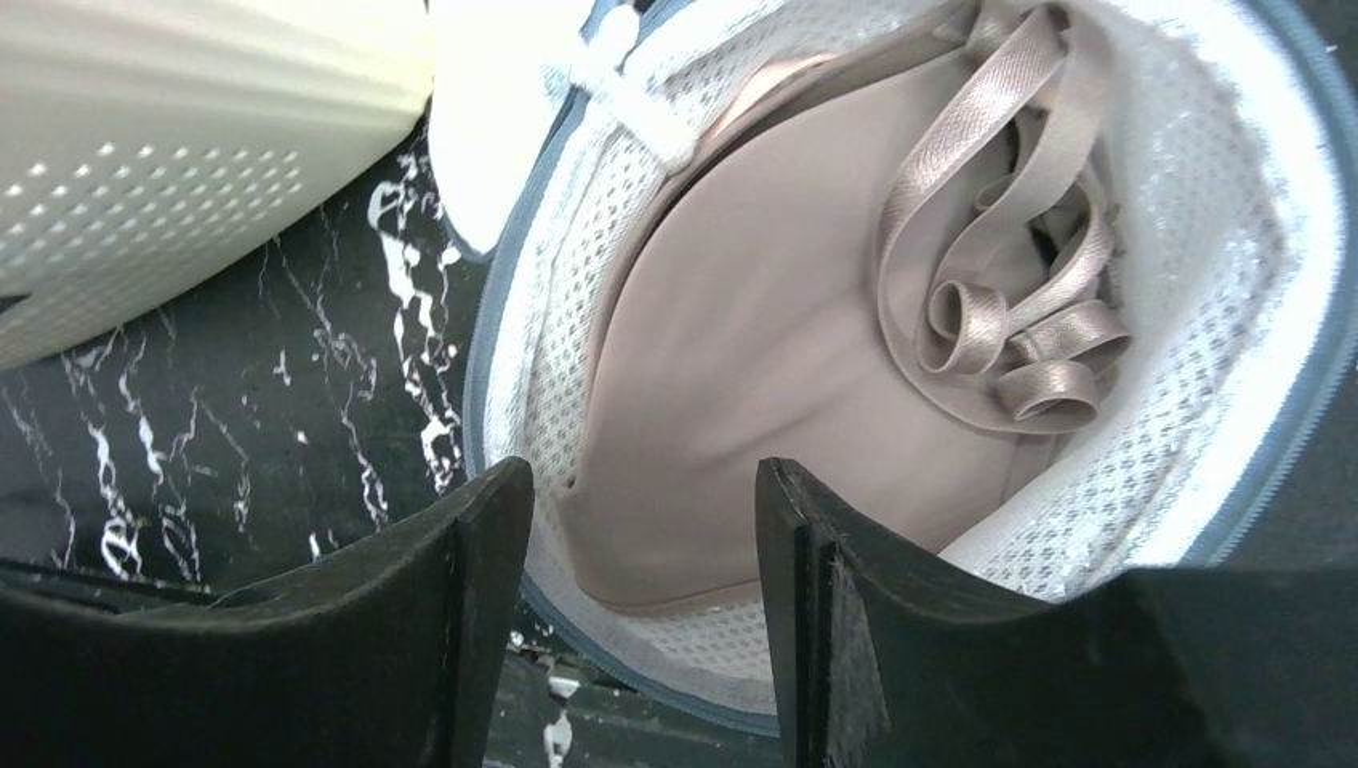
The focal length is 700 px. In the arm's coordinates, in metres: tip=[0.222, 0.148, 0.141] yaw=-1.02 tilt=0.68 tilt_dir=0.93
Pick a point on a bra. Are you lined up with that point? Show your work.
Bra: pixel (753, 320)
Where the gripper would land if it went straight down: (669, 440)
Offset right in the picture ≈ 0.019 m
Offset up in the picture ≈ 0.028 m
Picture right, in the arm's axes = (cos(yaw), sin(yaw)) = (cos(-1.02), sin(-1.02)) = (0.523, -0.852)
Picture up, in the arm's axes = (-sin(yaw), cos(yaw)) = (0.852, 0.523)
Move = offset right · picture right + offset up · picture up = 0.019 · (0.523, -0.852) + 0.028 · (0.852, 0.523) = (0.034, -0.002) m
Target = tip + move = (0.222, 0.148) + (0.034, -0.002) = (0.256, 0.146) m
Length of the move = √(0.034² + (-0.002)²) = 0.034 m
Lined up (within 0.02 m)? 0.034 ≥ 0.02, so no
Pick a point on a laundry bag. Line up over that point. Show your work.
Laundry bag: pixel (1233, 320)
Where the gripper would land if it went straight down: (669, 440)
Offset right in the picture ≈ 0.113 m
Offset up in the picture ≈ 0.035 m
Picture right, in the arm's axes = (cos(yaw), sin(yaw)) = (cos(-1.02), sin(-1.02)) = (0.523, -0.852)
Picture up, in the arm's axes = (-sin(yaw), cos(yaw)) = (0.852, 0.523)
Move = offset right · picture right + offset up · picture up = 0.113 · (0.523, -0.852) + 0.035 · (0.852, 0.523) = (0.089, -0.078) m
Target = tip + move = (0.222, 0.148) + (0.089, -0.078) = (0.311, 0.070) m
Length of the move = √(0.089² + (-0.078)²) = 0.118 m
Already lined up (within 0.02 m)? 0.118 ≥ 0.02, so no
